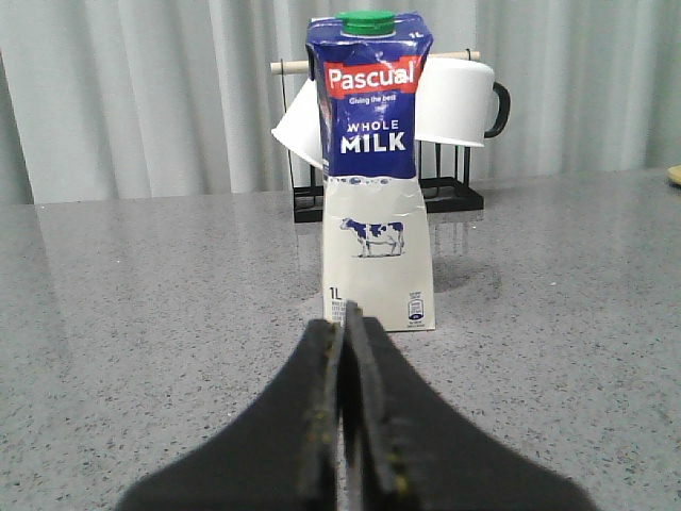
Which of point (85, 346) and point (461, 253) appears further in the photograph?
point (461, 253)

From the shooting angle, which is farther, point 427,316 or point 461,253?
point 461,253

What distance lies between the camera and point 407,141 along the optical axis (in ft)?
0.971

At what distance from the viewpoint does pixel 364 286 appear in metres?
0.331

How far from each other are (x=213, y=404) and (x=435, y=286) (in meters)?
0.202

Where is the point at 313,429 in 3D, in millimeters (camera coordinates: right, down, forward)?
(-4, 25, 67)

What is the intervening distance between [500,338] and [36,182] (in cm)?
70.7

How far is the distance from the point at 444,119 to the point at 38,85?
1.814 ft

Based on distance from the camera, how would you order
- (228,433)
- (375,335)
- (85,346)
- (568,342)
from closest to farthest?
(228,433) < (375,335) < (568,342) < (85,346)

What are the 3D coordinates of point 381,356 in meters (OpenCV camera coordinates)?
(0.007, 0.022, 0.093)

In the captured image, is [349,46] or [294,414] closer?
[294,414]

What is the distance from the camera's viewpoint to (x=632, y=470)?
0.739ft

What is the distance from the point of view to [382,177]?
301 millimetres

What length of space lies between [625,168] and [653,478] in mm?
673

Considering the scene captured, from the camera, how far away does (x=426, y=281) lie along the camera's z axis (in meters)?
0.337

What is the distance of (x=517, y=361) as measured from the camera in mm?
309

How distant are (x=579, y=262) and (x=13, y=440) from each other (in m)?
0.420

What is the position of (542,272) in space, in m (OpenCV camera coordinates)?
(0.166, 0.033, 0.433)

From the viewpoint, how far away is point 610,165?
799 mm

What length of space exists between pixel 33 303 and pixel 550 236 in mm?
467

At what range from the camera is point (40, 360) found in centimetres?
34.1

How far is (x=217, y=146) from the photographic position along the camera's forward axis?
0.774 meters

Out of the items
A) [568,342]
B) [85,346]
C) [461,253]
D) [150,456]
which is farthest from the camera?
[461,253]
